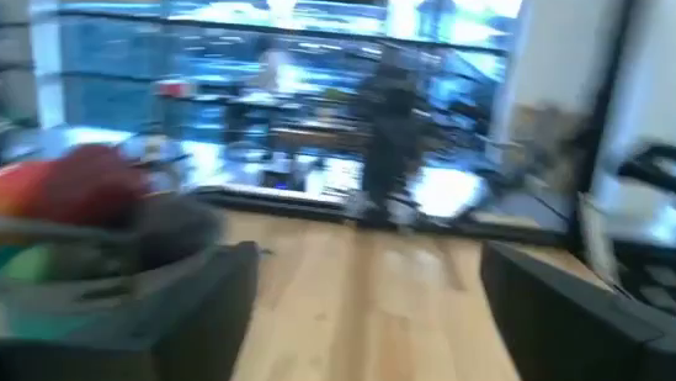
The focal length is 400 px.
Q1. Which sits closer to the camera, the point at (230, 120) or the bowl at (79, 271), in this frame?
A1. the bowl at (79, 271)

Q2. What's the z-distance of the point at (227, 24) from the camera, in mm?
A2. ~3912 millimetres

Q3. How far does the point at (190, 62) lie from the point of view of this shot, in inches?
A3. ~159.0 inches

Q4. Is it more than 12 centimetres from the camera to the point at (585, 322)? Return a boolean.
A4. false

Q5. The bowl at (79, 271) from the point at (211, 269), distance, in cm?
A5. ~22.8 centimetres

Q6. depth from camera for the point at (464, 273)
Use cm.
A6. ~60.9 centimetres

